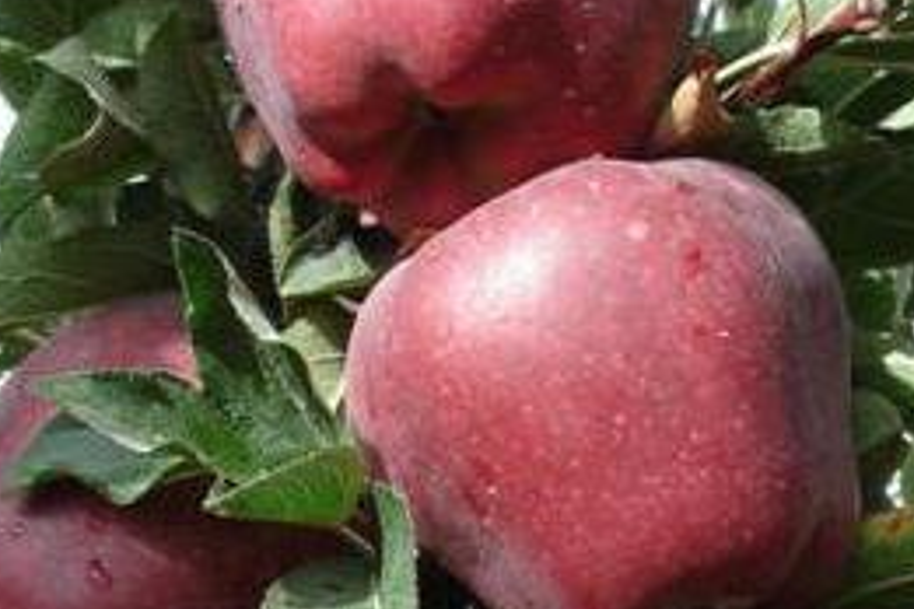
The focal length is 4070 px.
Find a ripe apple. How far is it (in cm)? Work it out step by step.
Pixel: (618, 404)
Endpoints: (400, 267), (845, 551)
Apparent size = √((845 - 400)² + (551 - 267)²) = 528 px
Physical size ≈ 8.4 cm
Distance = focal length × physical size / apparent size = 4070 × 8.4 / 528 = 64.8 cm
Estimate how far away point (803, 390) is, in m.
0.652
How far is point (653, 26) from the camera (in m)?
0.666
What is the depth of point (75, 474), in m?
0.680
